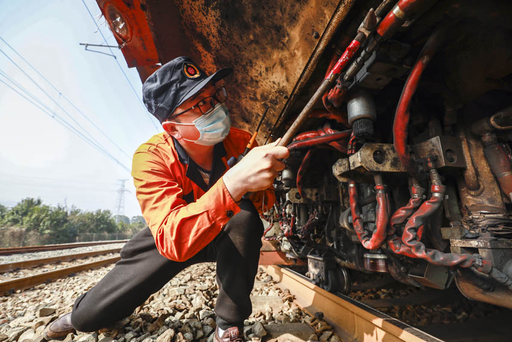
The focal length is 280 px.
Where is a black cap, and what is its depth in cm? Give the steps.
Position in the image: (176, 85)
Endpoints: (144, 102), (230, 68)
Span in pixels = sqrt((230 - 144)**2 + (102 - 68)**2) = 92 px
Real span ~ 28.3 cm
Distance from the camera = focal length * real span / span in pixels = 280 * 28.3 / 92 = 86.1 cm
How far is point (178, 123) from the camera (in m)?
0.880
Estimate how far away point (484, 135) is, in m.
0.780
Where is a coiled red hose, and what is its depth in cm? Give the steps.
Position in the image: (420, 245)
Endpoints: (421, 205), (444, 265)
Span in pixels = sqrt((444 - 421)**2 + (265 - 205)**2) = 64 px
Real span ~ 17.4 cm
Distance from the camera = focal length * real span / span in pixels = 280 * 17.4 / 64 = 76.1 cm
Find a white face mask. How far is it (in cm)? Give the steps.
Position in the image: (211, 126)
Endpoints: (190, 141), (229, 114)
Span in pixels = sqrt((229 - 190)**2 + (141 - 114)**2) = 47 px
Real span ~ 15.5 cm
Distance from the camera = focal length * real span / span in pixels = 280 * 15.5 / 47 = 92.3 cm
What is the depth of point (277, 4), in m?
0.801
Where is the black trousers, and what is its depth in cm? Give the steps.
Position in the image: (161, 270)
Endpoints: (73, 308), (259, 250)
Span in pixels = sqrt((259 - 73)**2 + (308 - 250)**2) = 195 px
Real span ~ 61.2 cm
Distance from the camera = focal length * real span / span in pixels = 280 * 61.2 / 195 = 87.9 cm
